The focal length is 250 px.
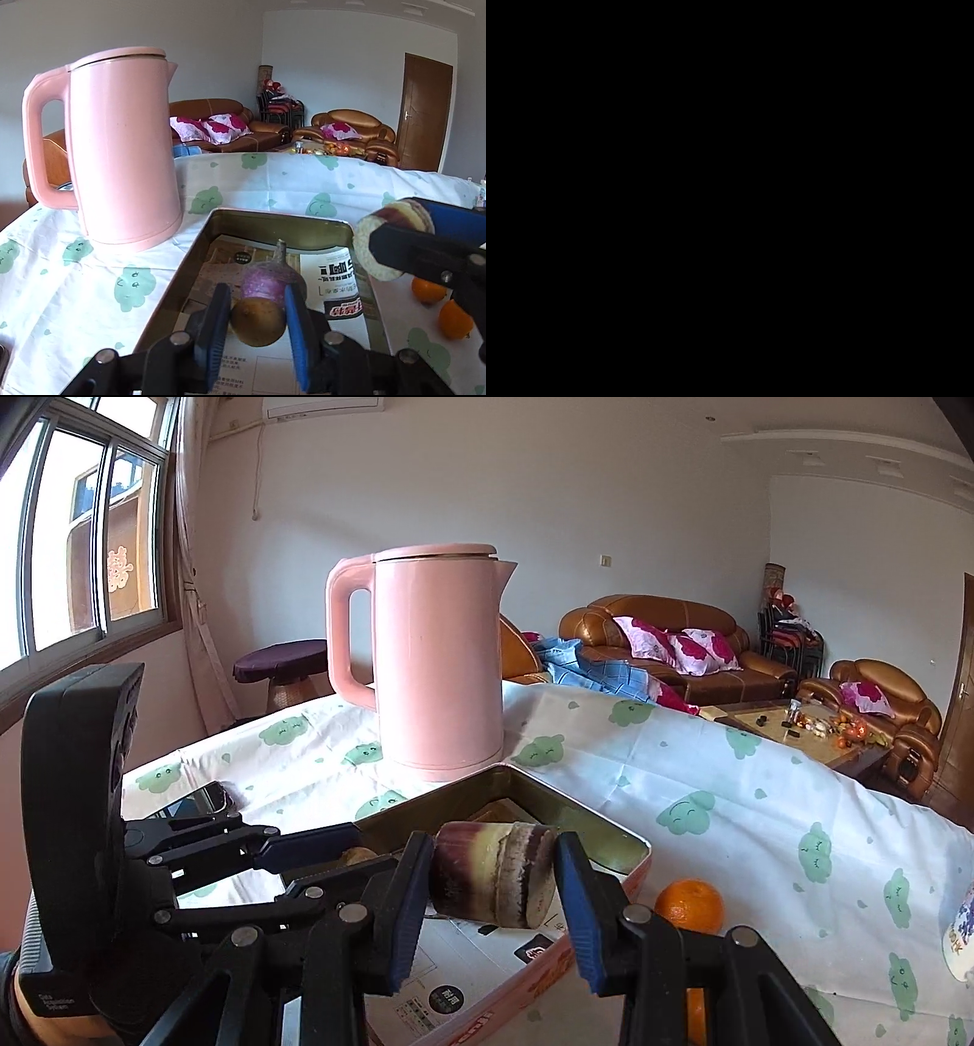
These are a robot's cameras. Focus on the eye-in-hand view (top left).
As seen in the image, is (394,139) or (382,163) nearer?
(382,163)

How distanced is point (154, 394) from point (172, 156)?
287mm

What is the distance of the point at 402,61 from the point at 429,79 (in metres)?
0.541

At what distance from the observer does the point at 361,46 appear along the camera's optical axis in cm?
335.5

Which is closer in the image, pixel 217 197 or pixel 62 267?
pixel 62 267

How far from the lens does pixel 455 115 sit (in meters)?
2.794

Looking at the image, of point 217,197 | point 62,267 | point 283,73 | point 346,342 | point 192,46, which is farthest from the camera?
point 283,73

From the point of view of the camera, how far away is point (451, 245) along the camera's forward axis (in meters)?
0.066

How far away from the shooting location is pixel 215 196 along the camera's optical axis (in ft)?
1.268

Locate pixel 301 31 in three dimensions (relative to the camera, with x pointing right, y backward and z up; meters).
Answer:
(1.006, -3.757, 3.073)

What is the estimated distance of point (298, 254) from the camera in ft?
0.880

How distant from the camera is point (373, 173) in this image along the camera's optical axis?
1.370 feet

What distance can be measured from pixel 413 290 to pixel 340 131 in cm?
342.4

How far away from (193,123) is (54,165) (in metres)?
1.624

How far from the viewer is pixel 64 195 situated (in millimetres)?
247

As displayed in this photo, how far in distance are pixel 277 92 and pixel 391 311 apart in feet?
14.200

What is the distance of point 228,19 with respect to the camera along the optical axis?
3.250m

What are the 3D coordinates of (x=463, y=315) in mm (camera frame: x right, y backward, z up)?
(195, -135, -96)

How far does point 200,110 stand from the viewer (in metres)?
2.937

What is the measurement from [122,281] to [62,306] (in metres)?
0.073

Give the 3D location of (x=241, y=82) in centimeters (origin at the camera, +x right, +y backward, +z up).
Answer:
(-5.2, -395.8, 196.2)

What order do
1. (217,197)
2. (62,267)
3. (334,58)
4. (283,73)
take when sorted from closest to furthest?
(62,267) → (217,197) → (334,58) → (283,73)

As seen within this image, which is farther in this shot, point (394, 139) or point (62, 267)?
point (394, 139)
